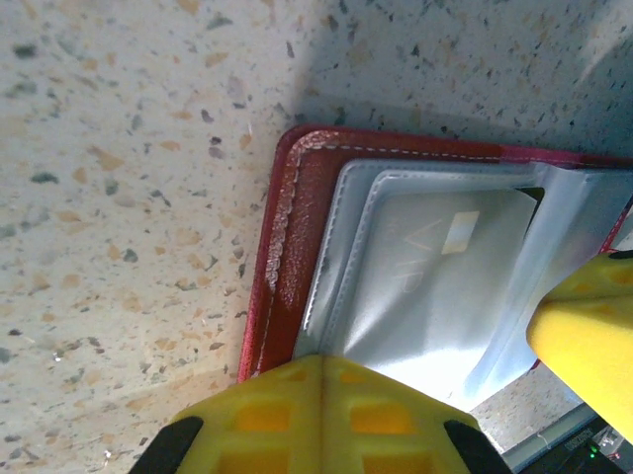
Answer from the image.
From the camera's point of view, which is nearer: pixel <185, 302> or the credit cards at <445, 267>? Answer in a sentence. Answer: In this photo, of pixel <185, 302> and the credit cards at <445, 267>, the one closer to the camera is pixel <185, 302>.
Determine whether pixel <632, 192> or pixel <527, 232> is closer to the camera. Answer in a sentence. Answer: Between pixel <632, 192> and pixel <527, 232>, the one closer to the camera is pixel <527, 232>.
What's the straight distance from the credit cards at <445, 267> over to pixel <360, 55> in inches? Answer in a sentence. Answer: The direct distance between the credit cards at <445, 267> and pixel <360, 55> works out to 2.2 inches.
I'd like the distance from the camera to pixel <263, 410>. I need it in inches. Answer in a sentence. Answer: The camera's distance to pixel <263, 410> comes out to 2.8 inches.
